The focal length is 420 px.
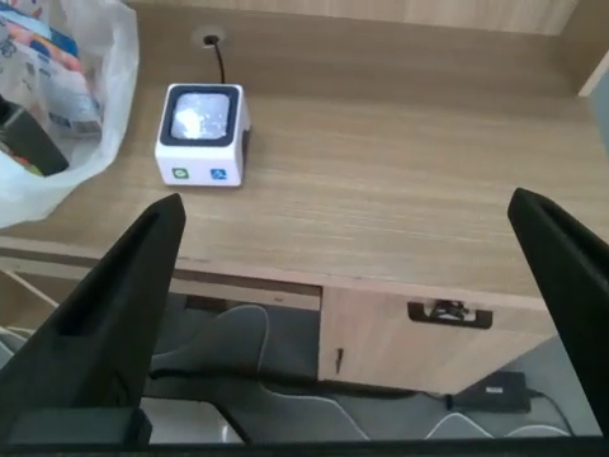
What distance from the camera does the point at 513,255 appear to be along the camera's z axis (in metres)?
0.437

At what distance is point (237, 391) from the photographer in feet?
3.283

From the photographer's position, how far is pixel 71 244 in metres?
0.439

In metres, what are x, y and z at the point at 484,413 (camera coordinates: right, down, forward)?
(0.441, 0.453, 1.004)

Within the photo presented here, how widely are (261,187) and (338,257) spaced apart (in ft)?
0.410

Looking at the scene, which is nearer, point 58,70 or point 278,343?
point 58,70

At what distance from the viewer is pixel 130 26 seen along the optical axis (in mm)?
550

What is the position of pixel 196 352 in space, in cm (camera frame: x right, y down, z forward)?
(-27.3, 31.2, 105.1)

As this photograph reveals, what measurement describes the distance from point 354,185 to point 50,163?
0.345 metres

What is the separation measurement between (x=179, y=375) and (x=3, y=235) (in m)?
0.678

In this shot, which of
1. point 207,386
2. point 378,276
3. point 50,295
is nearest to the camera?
point 378,276

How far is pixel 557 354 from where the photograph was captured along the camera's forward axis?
1091 millimetres

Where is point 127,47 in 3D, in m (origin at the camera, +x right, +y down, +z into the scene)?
(-0.234, -0.240, 0.547)

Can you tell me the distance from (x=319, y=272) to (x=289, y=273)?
0.030m

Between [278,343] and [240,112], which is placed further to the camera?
[278,343]

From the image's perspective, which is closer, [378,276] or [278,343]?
[378,276]

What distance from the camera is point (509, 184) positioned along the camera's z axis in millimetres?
490

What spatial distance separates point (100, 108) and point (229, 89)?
171mm

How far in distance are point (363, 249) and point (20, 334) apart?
991 millimetres

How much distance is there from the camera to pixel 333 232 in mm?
449

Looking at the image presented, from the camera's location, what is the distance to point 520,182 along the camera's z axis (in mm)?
493

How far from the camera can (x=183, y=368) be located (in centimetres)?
102.9

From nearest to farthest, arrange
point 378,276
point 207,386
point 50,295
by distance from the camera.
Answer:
point 378,276 → point 50,295 → point 207,386
